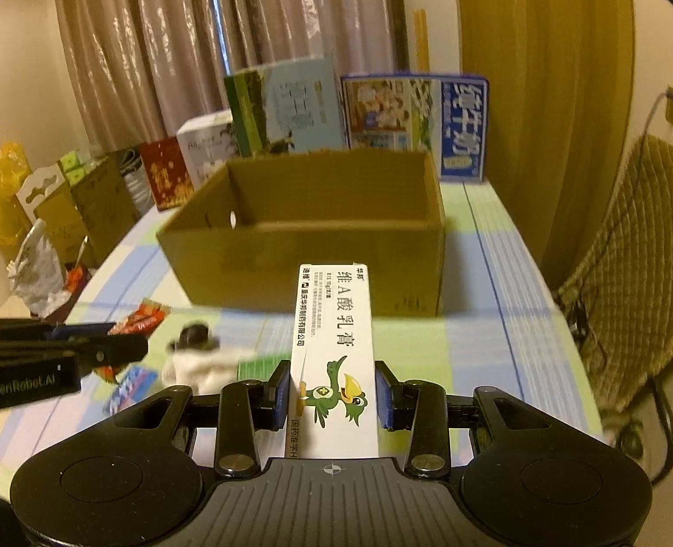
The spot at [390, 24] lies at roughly 109cm from the camera.
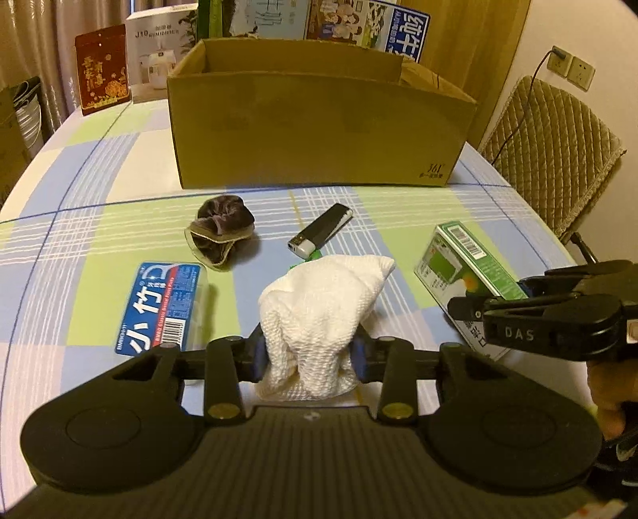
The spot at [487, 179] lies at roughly 42cm from the camera.
